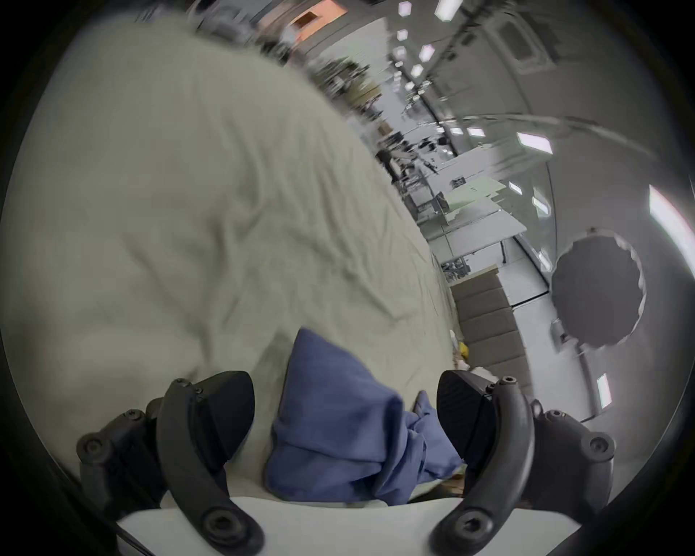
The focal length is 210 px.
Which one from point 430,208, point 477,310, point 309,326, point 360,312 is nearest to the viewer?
point 309,326

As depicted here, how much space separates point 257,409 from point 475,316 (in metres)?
1.250

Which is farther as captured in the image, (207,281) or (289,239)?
(289,239)

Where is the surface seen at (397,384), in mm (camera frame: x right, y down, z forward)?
(70, 153, 264)

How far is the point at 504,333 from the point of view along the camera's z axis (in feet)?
2.835

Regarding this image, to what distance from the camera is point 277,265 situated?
168 mm

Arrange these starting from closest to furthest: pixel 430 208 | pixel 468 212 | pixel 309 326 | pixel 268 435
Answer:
pixel 268 435 → pixel 309 326 → pixel 468 212 → pixel 430 208

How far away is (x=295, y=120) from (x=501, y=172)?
6708 millimetres

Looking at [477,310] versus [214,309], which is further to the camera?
[477,310]

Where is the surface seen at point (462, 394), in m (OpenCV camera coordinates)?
(0.051, 0.052, 0.073)

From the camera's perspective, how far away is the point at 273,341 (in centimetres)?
13.8

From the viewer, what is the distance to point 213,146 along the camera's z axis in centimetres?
14.5

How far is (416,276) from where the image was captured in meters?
0.577

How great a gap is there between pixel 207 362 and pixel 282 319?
0.223 feet

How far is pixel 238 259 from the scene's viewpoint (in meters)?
0.138

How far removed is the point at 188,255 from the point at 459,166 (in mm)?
6310

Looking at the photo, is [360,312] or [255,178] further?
[360,312]

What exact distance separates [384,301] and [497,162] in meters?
6.676

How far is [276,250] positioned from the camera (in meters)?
0.174

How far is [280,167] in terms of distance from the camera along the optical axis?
0.734ft

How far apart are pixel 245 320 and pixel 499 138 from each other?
7490 mm

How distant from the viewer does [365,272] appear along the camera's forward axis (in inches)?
11.88

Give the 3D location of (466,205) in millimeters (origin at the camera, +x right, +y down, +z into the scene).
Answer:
(2235, -1381, 3329)
